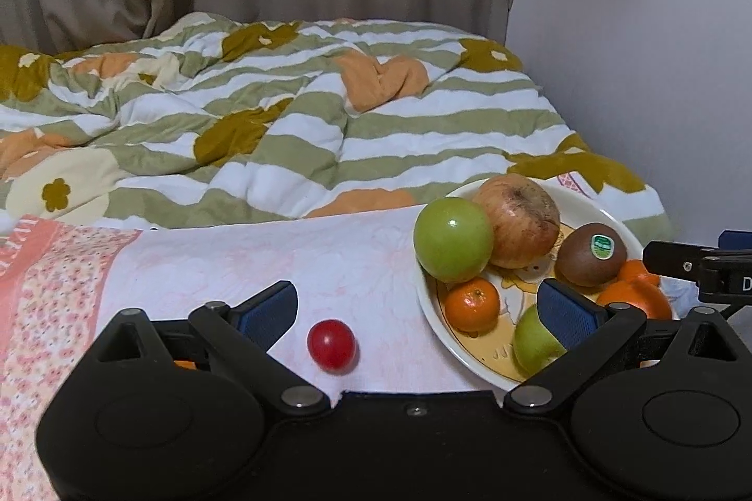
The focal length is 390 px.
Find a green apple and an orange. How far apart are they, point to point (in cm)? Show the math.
Green apple: pixel (453, 231), depth ≈ 23.9 cm
Orange: pixel (473, 304), depth ≈ 24.5 cm
Difference in the image plane ≈ 5.1 cm
Depth difference = 24.5 − 23.9 = 0.6 cm
Distance = √(difference in the image plane² + depth difference²) = √(5.1² + 0.6²) = 5.1 cm
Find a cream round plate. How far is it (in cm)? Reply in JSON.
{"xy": [514, 288], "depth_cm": 29.1}
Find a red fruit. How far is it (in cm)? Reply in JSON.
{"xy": [331, 344], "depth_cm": 22.4}
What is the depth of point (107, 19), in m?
0.861
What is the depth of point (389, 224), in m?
0.344
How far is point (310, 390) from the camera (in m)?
0.063
